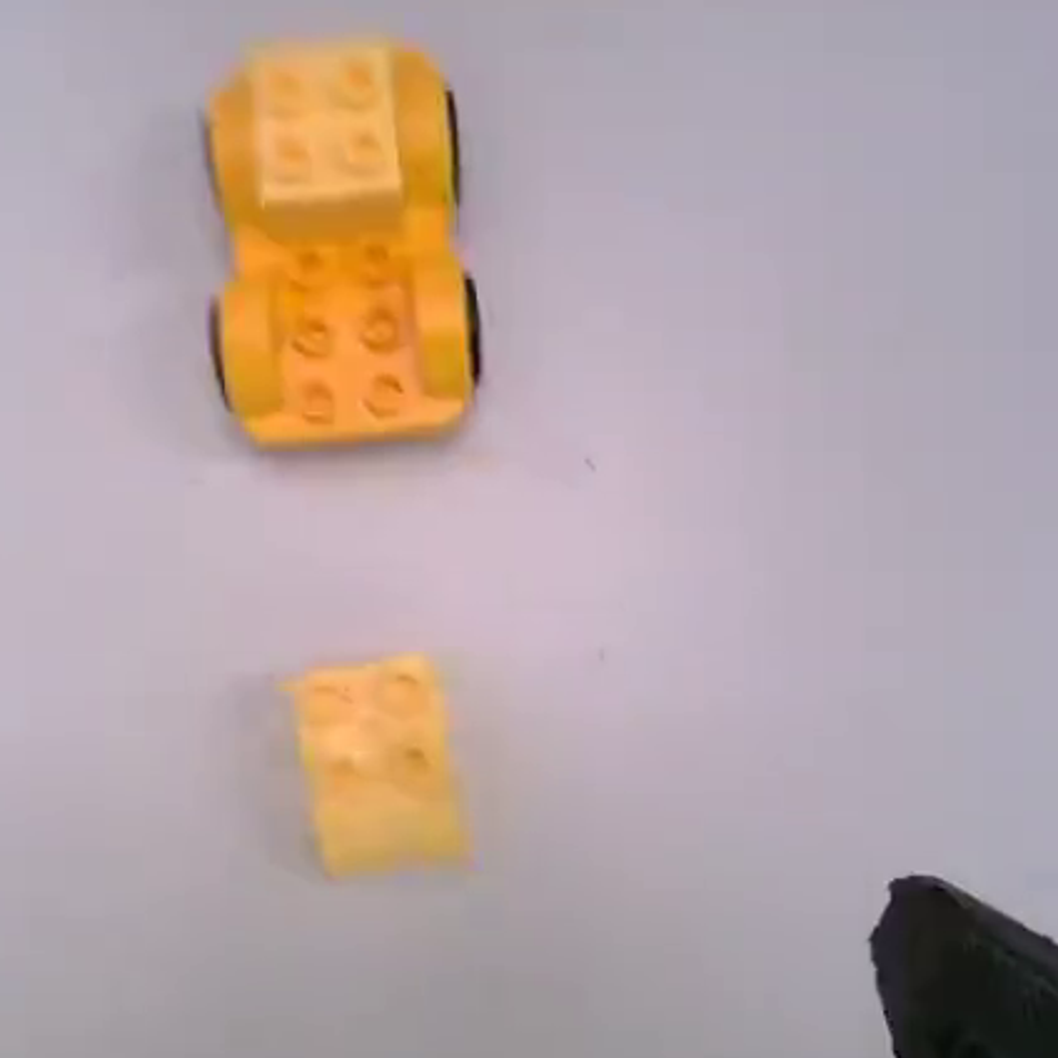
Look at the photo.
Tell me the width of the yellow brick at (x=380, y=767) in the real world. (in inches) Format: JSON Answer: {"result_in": 1.3}
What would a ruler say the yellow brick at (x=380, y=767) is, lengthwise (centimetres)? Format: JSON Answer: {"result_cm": 4.6}
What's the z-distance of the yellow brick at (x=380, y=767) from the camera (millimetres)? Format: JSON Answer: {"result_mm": 212}
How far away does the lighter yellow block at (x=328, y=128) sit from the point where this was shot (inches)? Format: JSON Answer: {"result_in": 8.5}
